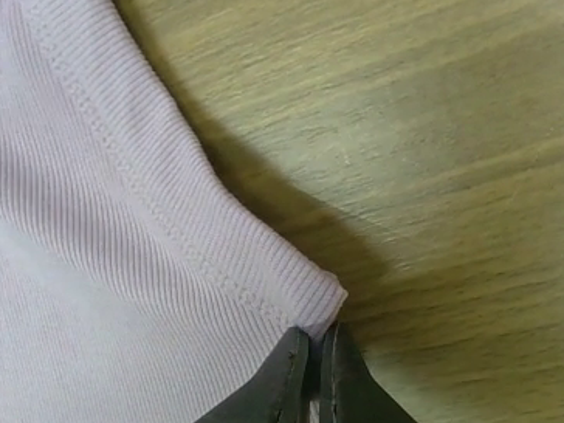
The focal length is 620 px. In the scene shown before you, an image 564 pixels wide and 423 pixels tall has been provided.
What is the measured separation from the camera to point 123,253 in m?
0.17

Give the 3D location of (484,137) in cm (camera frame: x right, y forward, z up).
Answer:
(4.6, 13.7, 1.7)

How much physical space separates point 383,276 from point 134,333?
0.07 metres

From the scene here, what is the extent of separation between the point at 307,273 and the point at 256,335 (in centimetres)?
2.4

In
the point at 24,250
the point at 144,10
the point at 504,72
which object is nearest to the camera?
the point at 504,72

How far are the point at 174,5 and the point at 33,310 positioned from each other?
10.0cm

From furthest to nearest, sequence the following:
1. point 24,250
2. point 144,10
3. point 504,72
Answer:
point 24,250 → point 144,10 → point 504,72

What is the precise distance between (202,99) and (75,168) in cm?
4.1

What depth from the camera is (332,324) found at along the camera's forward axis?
14.4 centimetres

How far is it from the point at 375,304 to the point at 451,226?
28mm

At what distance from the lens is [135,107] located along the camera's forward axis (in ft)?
0.54

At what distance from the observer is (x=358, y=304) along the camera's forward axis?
0.506ft

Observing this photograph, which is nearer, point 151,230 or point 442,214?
point 442,214

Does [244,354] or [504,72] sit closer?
[504,72]

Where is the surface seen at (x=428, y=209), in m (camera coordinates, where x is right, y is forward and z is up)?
(0.035, 0.144, 0.000)

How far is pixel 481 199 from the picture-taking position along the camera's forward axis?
13.9cm

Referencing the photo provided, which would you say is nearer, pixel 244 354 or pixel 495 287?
pixel 495 287

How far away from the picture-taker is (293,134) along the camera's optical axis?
0.502 feet

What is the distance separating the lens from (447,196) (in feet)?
0.47

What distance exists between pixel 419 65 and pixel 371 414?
8.4cm

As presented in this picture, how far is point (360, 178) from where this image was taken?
14.9 cm

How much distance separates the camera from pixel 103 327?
18.1 centimetres

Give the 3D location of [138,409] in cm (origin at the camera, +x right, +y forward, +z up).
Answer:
(-4.3, 18.3, -5.9)
